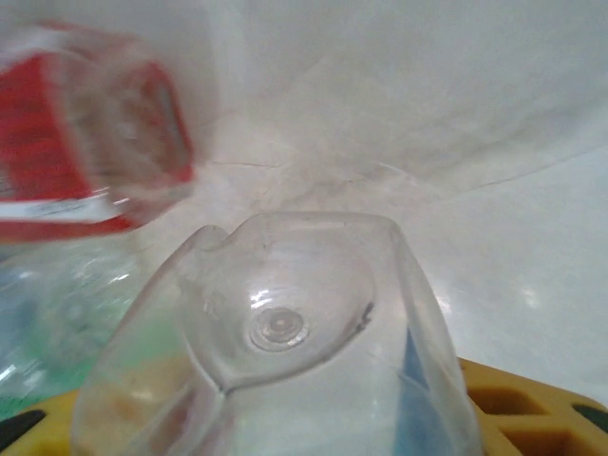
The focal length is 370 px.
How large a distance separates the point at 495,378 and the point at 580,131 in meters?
0.094

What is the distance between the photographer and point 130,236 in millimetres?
165

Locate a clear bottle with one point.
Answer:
[275, 328]

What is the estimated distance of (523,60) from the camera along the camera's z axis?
115 millimetres

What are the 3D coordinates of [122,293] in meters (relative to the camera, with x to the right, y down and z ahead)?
(-0.085, 0.031, 0.178)

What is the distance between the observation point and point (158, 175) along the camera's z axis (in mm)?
118

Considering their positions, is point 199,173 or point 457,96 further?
point 199,173

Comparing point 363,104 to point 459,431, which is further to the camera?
point 363,104

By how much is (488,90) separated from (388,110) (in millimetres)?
32

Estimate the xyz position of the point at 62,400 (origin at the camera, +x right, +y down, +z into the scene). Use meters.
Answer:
(-0.042, 0.031, 0.066)

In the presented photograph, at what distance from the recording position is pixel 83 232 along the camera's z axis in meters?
0.106

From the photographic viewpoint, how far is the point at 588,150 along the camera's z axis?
0.399 ft

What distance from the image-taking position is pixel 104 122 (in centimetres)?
9.9

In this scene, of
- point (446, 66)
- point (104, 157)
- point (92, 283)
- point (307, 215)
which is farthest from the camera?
point (92, 283)

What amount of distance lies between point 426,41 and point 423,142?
0.032 m

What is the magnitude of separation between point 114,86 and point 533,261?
0.153 meters

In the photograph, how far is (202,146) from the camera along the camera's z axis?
5.69 inches

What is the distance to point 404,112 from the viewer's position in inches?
5.01
